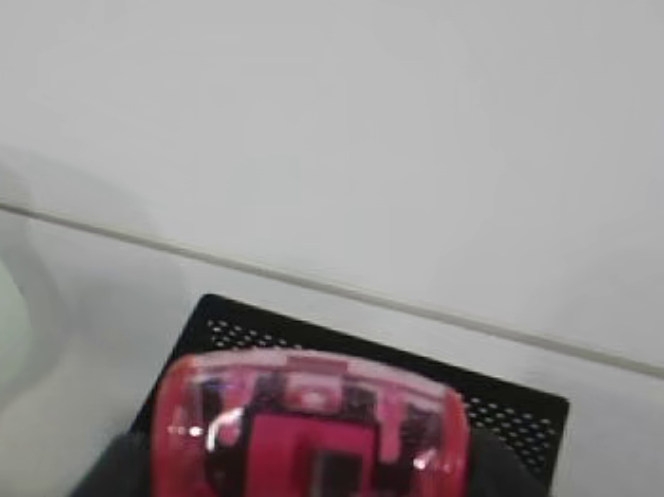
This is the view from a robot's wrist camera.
**Question:** please estimate depth for pixel (253,321)
I need it in centimeters. Digits only.
**Answer:** 17.7

**Question:** camera to pixel (234,88) distance pls
I need it in centimeters. Digits only.
**Answer:** 37.4

**Question:** Can you tell how far pixel (368,469) is from the camera in centimeters? Digits only.
**Answer:** 10.2

**Question:** does the camera sit more than 20 cm from pixel (188,162)
True or false?
**Answer:** True

**Question:** I wonder if pixel (2,126) is further away from the camera than pixel (503,317). True or false?
**Answer:** True

